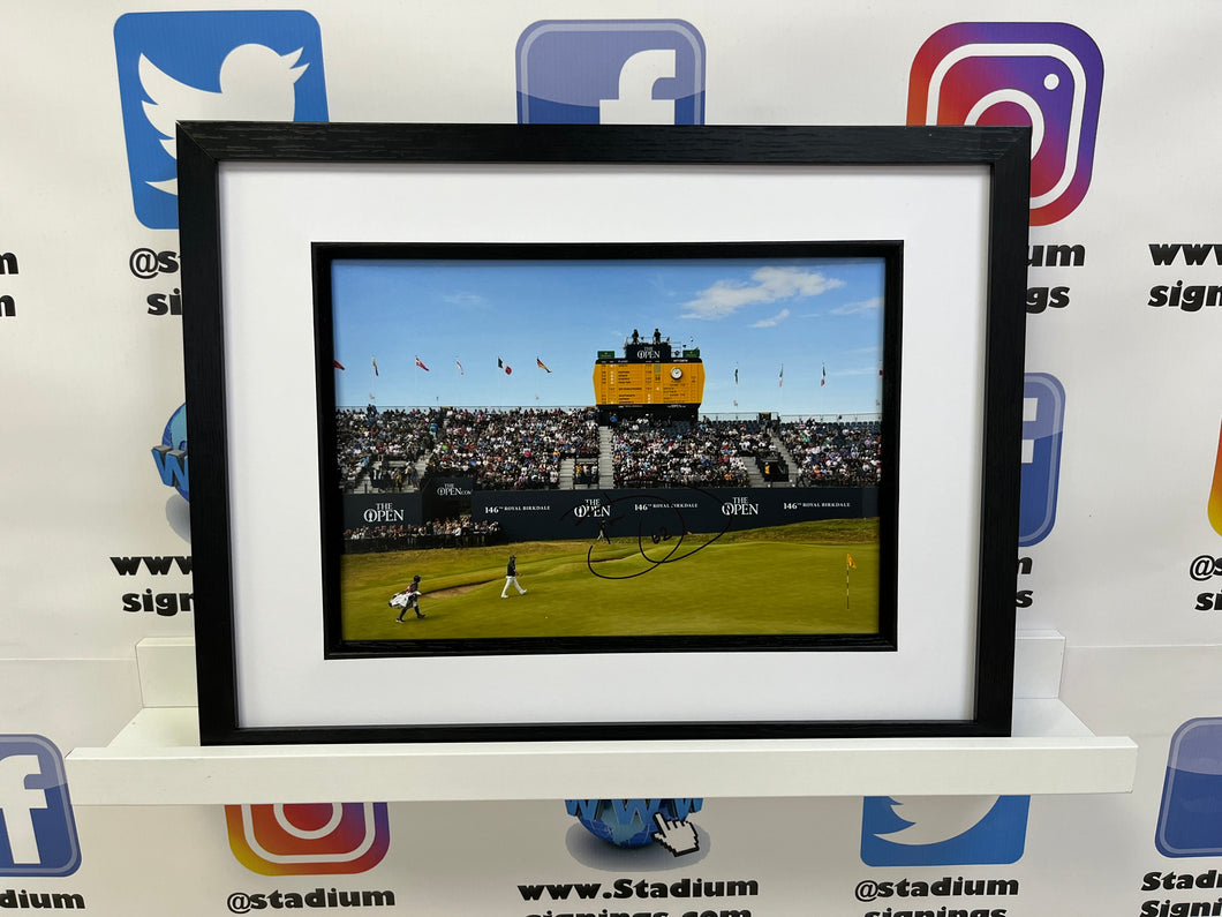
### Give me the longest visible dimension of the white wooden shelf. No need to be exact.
548 millimeters

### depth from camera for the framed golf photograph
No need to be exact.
472 millimeters

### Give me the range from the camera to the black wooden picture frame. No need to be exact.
445 millimeters

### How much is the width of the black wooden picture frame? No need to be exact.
433 millimeters

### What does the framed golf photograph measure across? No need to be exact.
449 millimeters

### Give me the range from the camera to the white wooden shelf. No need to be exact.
442 millimeters

